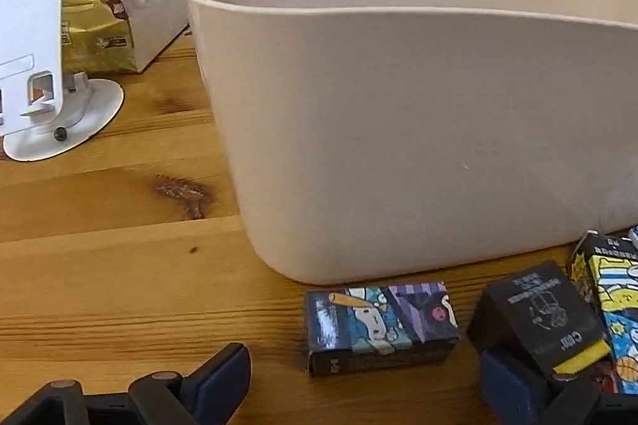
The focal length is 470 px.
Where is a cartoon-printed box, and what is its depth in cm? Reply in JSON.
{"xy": [402, 324], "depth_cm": 15.2}
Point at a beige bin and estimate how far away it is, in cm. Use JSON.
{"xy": [434, 83], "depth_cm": 10.8}
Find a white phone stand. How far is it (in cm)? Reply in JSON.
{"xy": [43, 114], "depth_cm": 20.8}
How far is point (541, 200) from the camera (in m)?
0.16
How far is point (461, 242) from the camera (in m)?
0.17
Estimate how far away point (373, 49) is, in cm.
9.8
